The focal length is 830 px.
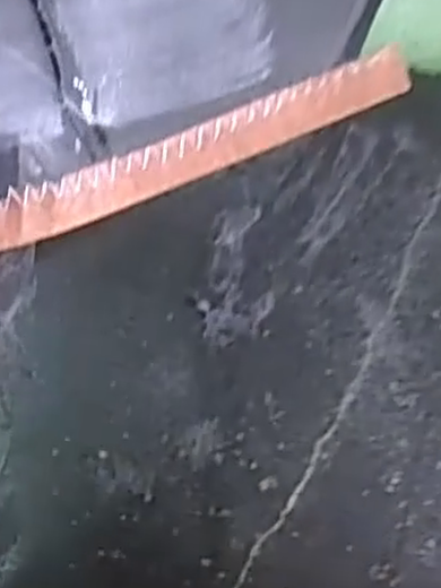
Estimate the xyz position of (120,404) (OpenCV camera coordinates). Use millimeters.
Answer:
(-31, 35, 256)

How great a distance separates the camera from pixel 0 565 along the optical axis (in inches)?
9.39

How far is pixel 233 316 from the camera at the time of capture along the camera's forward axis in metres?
0.268

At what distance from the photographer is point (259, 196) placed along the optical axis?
0.279 m

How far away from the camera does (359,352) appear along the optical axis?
0.274 metres

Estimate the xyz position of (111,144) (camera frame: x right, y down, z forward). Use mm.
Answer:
(-34, -45, 261)

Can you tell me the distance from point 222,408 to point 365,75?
12.3 centimetres

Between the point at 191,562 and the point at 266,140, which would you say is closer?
the point at 191,562

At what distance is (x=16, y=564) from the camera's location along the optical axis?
0.787 ft

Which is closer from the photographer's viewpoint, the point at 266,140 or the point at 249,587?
the point at 249,587

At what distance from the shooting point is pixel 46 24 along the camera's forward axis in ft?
0.777

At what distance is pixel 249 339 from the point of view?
0.268 meters

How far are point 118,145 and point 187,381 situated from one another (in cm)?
7.6

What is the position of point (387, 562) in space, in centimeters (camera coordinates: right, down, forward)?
(5.3, 8.5, 25.9)

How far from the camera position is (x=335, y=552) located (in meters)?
0.257

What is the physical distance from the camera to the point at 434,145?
294 millimetres

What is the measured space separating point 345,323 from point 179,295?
55 mm

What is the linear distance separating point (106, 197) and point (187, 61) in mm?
49

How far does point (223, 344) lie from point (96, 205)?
5.9 centimetres

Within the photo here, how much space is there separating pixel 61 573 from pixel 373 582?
0.097 metres
